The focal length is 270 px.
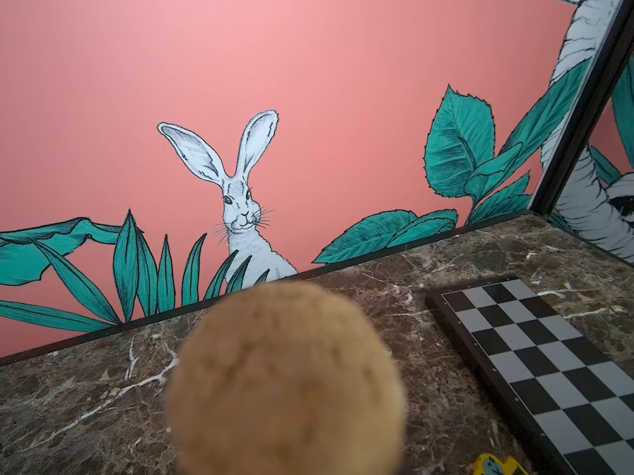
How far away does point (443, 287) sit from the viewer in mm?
443

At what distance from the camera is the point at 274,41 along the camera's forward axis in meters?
0.33

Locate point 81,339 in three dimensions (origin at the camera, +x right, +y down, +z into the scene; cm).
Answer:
(-41.5, 16.8, 43.0)

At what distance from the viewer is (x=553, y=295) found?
0.46 m

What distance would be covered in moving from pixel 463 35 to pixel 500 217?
37.9cm

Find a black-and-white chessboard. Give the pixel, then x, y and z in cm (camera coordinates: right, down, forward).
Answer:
(558,361), at (28.0, 13.6, 34.8)

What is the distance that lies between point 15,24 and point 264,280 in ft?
1.50

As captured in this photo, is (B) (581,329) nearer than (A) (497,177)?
Yes

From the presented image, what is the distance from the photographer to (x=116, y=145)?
1.065 ft

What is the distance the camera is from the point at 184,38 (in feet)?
0.97

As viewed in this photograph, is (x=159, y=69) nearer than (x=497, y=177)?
Yes

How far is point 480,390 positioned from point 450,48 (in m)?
0.45

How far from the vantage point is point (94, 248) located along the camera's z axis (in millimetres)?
378

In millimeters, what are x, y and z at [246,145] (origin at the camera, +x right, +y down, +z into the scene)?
(-107, -129, 388)

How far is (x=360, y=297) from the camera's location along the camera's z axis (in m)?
0.47

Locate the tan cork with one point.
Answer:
(286,383)

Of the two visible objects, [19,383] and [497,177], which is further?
[497,177]

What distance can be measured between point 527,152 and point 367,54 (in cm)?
42.8

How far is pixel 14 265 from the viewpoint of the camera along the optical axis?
0.35 metres
